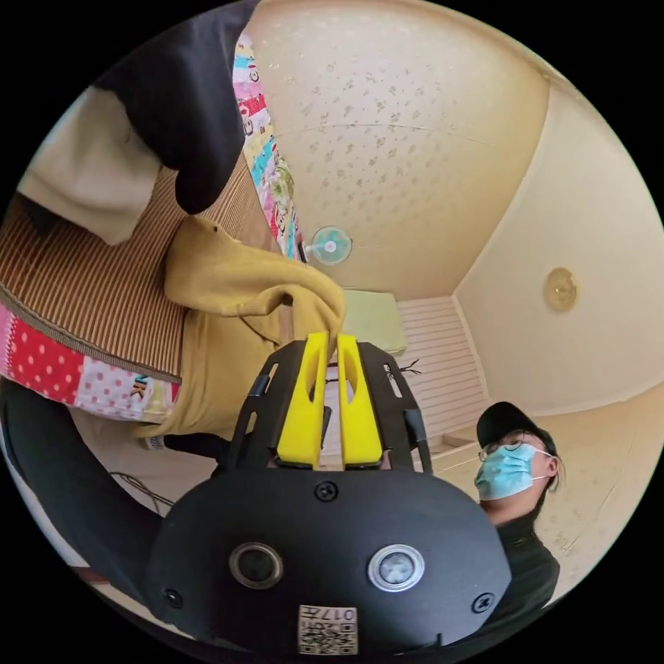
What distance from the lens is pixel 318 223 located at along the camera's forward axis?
1.81 m

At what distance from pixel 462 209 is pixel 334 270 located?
175.0 centimetres

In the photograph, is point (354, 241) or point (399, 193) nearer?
point (399, 193)

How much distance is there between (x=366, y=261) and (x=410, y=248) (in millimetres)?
591

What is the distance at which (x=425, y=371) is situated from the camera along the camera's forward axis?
2.94 metres

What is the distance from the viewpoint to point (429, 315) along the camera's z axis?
10.863 ft

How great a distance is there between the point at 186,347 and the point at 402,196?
82.84 inches

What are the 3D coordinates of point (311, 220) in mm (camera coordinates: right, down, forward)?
(-200, -1101, 1766)

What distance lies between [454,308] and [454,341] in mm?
689

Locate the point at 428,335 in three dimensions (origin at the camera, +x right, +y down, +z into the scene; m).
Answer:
(1.670, 0.051, 3.169)

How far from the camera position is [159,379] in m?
0.23

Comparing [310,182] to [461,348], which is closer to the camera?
[310,182]

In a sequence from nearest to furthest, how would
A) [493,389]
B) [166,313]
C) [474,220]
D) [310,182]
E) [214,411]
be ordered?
[166,313]
[214,411]
[310,182]
[474,220]
[493,389]

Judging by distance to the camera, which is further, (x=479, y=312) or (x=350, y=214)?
(x=479, y=312)

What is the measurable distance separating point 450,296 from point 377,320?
192.1cm

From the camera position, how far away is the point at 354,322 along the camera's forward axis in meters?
2.72

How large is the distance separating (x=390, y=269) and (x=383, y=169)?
1.41 metres

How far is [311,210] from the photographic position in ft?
5.46

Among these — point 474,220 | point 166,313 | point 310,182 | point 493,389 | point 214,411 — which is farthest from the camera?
point 493,389

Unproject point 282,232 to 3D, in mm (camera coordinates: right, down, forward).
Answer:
(-332, -672, 1210)

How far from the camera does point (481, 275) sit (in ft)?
8.29

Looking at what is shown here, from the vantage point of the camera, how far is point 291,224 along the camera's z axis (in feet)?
4.76

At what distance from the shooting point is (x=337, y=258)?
1792mm
